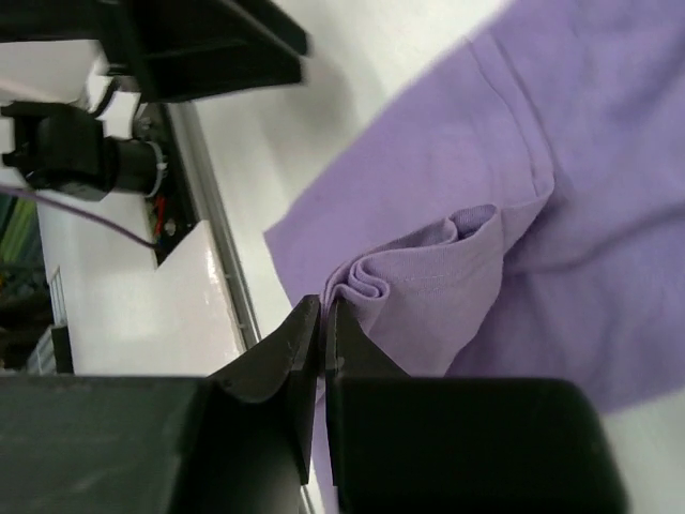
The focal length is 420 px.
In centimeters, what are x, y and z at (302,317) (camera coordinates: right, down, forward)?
(-1.2, 1.6, 12.1)

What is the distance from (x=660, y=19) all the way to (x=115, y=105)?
25.37 inches

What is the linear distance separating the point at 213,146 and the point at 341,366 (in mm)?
410

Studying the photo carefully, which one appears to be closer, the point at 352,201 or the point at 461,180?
the point at 461,180

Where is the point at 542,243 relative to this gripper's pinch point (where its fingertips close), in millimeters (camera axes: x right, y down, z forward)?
(113, -27, 73)

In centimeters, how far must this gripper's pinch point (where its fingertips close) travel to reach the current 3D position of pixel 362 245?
15.2

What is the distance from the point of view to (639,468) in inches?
7.64

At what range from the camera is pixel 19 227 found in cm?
262.3

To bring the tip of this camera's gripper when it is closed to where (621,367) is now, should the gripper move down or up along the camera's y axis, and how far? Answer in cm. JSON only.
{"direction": "down", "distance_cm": 3.4}

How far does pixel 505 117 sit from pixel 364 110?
10.7 centimetres

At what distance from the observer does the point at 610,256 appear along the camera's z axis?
0.664 ft

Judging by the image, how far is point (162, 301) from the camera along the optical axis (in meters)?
0.515

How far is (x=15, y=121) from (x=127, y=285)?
258mm

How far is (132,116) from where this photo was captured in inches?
21.79

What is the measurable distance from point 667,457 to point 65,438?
24.1 cm

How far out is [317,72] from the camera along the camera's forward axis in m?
0.339

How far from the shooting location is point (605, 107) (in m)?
0.204

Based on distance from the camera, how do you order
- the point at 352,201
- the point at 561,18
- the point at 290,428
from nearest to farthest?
the point at 290,428
the point at 561,18
the point at 352,201

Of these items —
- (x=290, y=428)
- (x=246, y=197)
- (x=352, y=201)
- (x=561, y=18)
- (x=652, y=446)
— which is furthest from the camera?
(x=246, y=197)

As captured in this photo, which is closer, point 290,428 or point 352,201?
point 290,428

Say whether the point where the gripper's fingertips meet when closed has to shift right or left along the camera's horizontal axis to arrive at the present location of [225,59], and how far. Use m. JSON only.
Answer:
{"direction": "left", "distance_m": 0.059}

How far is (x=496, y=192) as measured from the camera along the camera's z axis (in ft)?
0.781

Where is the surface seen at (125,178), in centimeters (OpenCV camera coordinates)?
(-24.0, -9.4, 45.9)

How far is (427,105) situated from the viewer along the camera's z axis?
0.270 metres

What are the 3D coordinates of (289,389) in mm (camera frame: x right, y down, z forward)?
(-9, 22, 73)

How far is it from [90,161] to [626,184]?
450 mm

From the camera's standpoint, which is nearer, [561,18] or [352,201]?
[561,18]
